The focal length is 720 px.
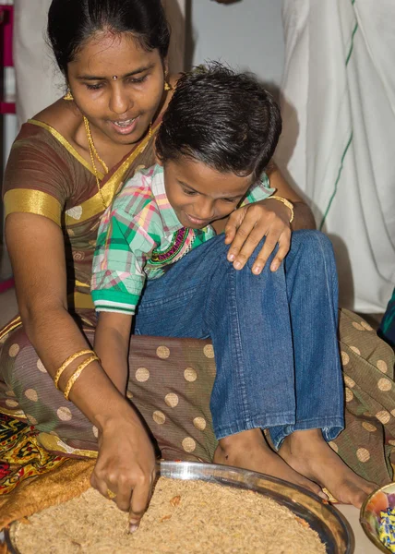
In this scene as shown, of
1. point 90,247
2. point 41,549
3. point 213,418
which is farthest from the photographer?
point 90,247

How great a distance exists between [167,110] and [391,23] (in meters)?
1.34

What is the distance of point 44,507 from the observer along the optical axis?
1.10m

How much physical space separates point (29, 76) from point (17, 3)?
23 cm

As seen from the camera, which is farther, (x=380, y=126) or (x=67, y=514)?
(x=380, y=126)

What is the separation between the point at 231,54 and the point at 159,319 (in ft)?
6.25

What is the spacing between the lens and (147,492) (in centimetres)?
101

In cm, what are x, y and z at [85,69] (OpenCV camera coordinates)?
(-20, -37, 129)

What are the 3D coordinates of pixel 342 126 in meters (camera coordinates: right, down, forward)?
(0.50, -0.52, 2.48)

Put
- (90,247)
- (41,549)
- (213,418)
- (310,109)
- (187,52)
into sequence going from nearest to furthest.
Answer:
(41,549), (213,418), (90,247), (310,109), (187,52)

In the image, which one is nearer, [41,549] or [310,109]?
[41,549]

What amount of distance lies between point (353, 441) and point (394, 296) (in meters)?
0.62

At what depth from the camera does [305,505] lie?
112cm

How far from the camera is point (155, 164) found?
1527 mm

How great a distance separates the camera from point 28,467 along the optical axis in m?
1.42

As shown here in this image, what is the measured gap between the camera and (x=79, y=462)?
131cm

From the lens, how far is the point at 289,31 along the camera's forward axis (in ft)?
8.20

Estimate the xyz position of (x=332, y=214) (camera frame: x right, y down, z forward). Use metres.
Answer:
(0.49, -0.23, 2.60)

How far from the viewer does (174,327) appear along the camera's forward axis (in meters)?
1.53

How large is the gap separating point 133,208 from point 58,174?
0.17 metres

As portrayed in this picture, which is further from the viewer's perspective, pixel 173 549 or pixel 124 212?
pixel 124 212

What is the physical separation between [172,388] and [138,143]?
53 centimetres

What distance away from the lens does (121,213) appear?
1.42 m
